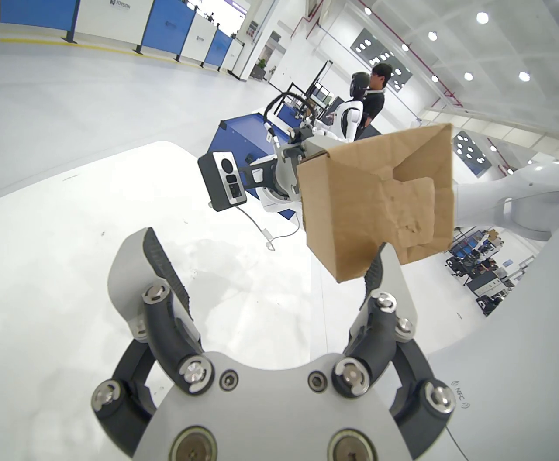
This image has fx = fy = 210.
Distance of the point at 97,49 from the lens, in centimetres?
I'd say 256.3 cm.
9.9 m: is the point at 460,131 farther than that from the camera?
no
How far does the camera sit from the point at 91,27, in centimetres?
I'd estimate 242.5 cm.
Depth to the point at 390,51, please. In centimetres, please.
It's roughly 525.9 cm from the lens.
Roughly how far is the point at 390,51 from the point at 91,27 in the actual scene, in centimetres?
664.3 cm or so.
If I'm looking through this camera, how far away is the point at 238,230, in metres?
Looks like 0.571 m.
